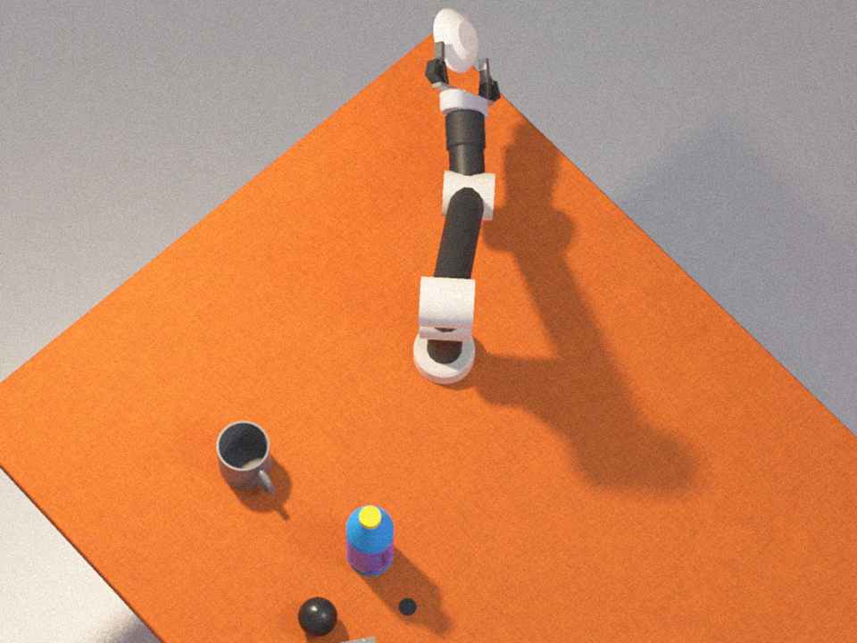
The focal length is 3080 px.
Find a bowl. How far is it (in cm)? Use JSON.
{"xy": [456, 39], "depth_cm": 454.3}
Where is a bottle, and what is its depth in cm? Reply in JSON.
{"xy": [370, 540], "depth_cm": 429.0}
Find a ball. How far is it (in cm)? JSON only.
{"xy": [317, 616], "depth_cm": 432.4}
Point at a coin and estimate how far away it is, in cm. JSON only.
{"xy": [407, 606], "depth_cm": 438.8}
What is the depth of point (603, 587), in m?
4.406
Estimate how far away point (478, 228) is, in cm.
441.5
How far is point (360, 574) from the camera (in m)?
4.407
